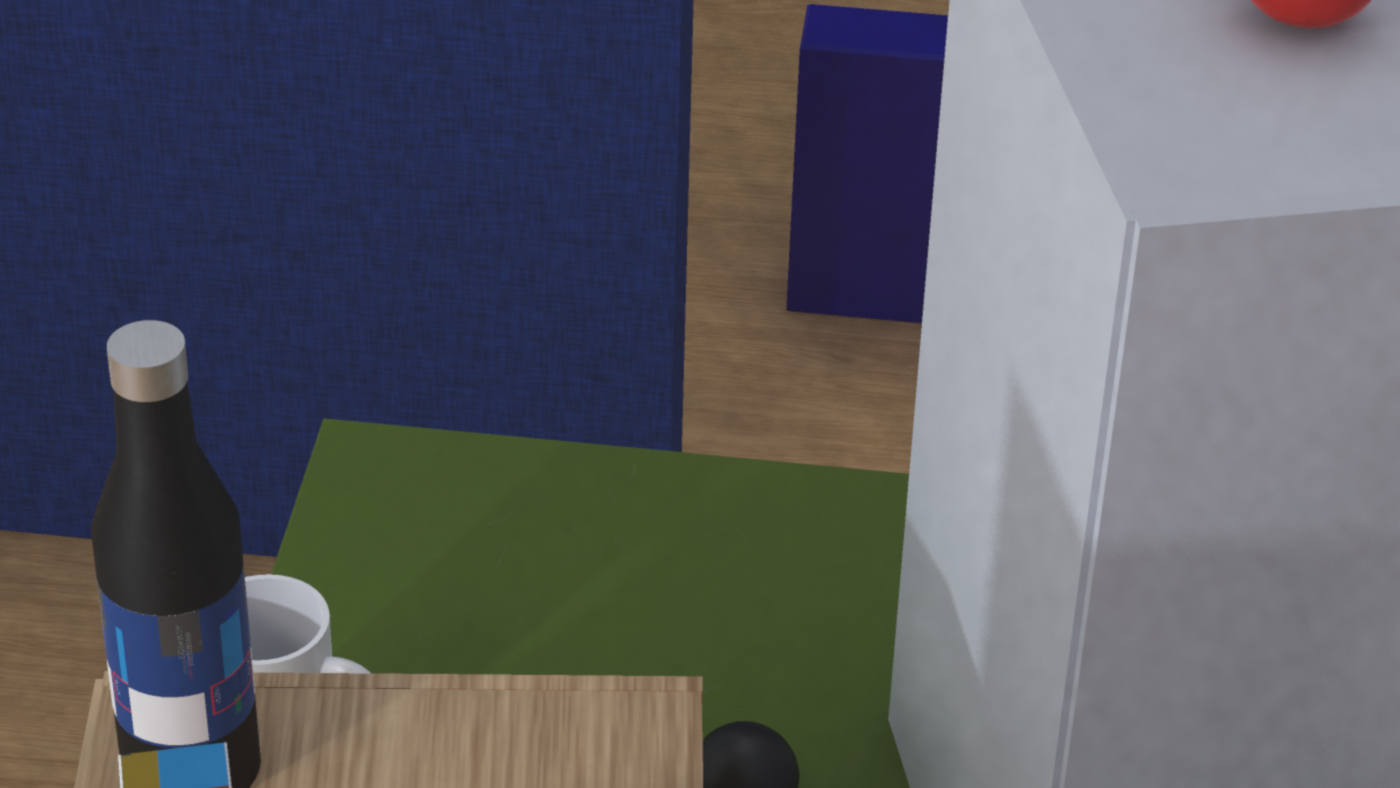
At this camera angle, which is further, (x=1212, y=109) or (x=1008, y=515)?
(x=1008, y=515)

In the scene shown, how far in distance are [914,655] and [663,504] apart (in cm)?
25.9

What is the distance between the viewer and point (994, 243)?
1.377m

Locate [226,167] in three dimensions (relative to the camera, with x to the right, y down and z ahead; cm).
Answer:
(-42.9, -20.5, 287.7)

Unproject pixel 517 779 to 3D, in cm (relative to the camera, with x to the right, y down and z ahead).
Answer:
(-7.9, 16.7, 137.5)

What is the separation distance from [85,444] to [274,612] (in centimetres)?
153.4

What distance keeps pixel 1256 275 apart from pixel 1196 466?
9.4 centimetres

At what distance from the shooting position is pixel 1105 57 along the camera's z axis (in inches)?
49.85

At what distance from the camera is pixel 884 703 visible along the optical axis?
67.21 inches

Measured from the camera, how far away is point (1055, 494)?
1315mm

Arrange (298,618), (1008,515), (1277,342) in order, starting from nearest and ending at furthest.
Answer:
(1277,342), (1008,515), (298,618)

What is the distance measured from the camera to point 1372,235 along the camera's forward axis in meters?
1.197

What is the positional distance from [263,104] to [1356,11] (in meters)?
1.693

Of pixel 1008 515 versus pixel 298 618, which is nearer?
pixel 1008 515

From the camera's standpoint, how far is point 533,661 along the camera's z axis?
5.663 ft

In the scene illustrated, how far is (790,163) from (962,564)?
227.1 centimetres

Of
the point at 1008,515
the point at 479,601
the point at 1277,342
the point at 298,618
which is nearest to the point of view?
the point at 1277,342

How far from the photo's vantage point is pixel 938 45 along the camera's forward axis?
329.7 centimetres

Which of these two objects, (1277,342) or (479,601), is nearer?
(1277,342)

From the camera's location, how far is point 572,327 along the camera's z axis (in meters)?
2.944

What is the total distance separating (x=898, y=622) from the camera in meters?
1.649

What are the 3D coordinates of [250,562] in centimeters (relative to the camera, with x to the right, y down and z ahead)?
(-44.9, 16.8, 316.8)

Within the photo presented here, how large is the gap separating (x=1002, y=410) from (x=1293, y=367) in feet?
0.615
